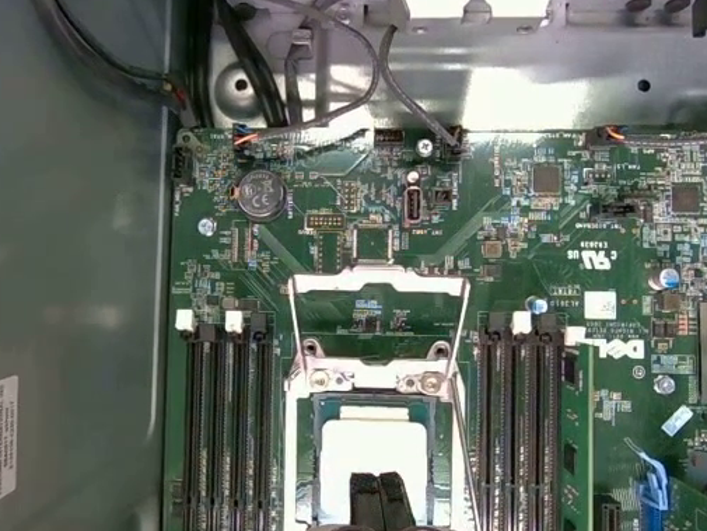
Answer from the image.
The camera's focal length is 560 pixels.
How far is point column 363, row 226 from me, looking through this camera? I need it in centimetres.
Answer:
About 24.1 centimetres
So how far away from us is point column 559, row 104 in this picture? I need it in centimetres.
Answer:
About 25.5 centimetres
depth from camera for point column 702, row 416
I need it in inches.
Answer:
About 9.2 inches
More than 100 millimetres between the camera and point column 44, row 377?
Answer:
Yes
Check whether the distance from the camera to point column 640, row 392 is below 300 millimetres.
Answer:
Yes
